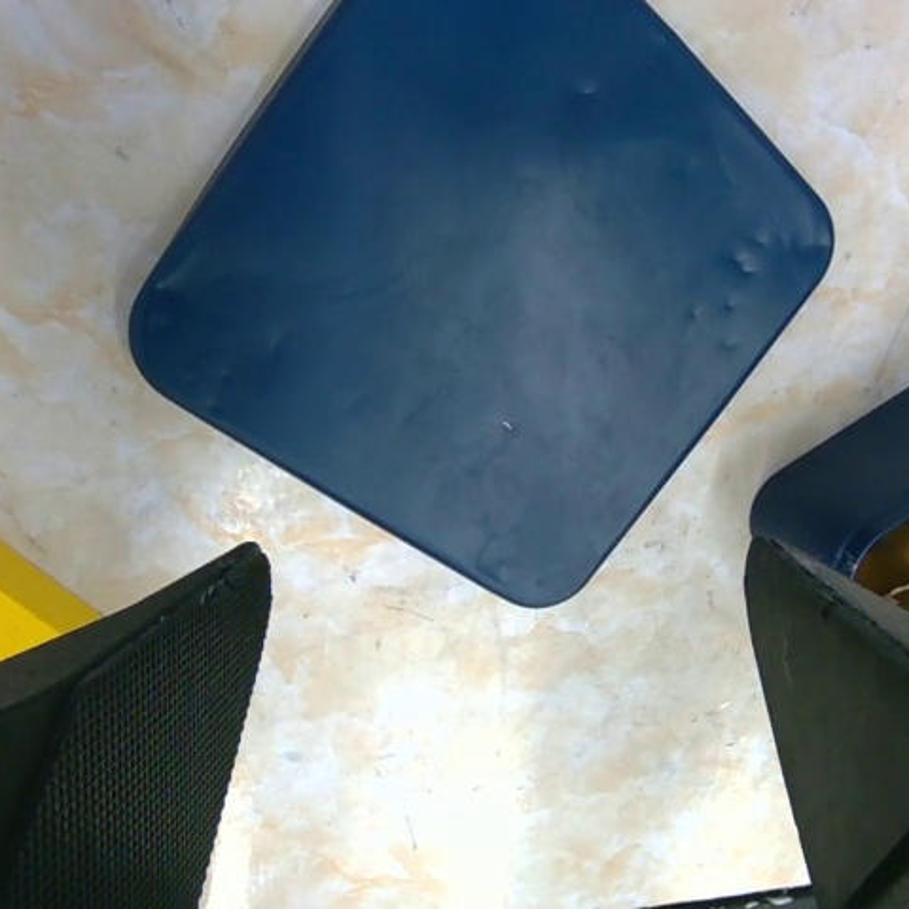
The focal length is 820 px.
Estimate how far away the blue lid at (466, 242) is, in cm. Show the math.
True size ≈ 18.6 cm
Edge pixels: (265, 98), (712, 419)
Apparent size = √((712 - 265)² + (419 - 98)²) = 550 px
Distance from the camera = focal length · true size / apparent size = 820 · 18.6 / 550 = 27.7 cm
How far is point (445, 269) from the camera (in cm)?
26.1
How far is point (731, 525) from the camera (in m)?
0.34
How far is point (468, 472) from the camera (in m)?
0.29
